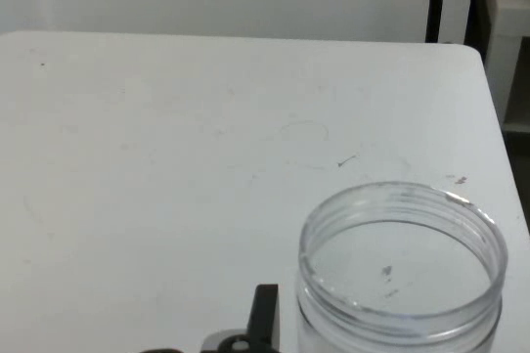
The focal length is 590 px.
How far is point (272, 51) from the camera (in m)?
0.71
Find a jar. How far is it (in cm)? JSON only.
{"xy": [407, 318], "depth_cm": 15.4}
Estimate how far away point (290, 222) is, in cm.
46.5
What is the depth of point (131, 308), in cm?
39.9
